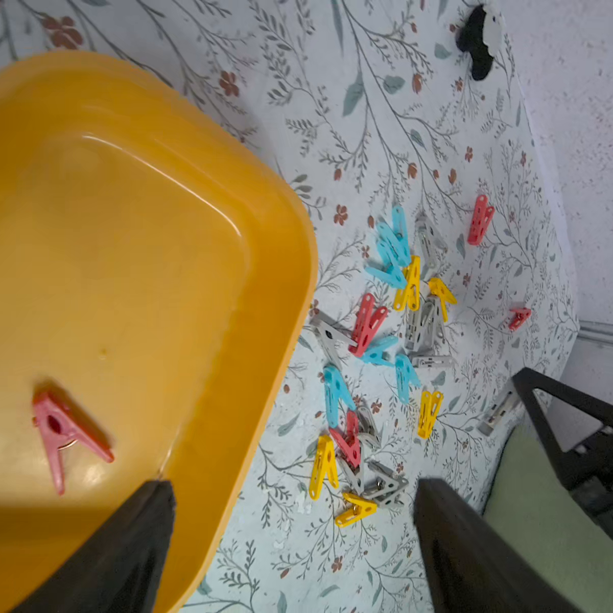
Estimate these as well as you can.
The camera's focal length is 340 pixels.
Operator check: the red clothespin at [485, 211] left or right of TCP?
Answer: Right
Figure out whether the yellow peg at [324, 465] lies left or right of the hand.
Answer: Right
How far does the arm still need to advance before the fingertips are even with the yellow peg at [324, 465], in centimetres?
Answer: Roughly 16 centimetres
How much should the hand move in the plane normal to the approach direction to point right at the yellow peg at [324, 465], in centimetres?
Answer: 2 centimetres right and 18 centimetres down
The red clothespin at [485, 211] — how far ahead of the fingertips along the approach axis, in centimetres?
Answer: Roughly 37 centimetres
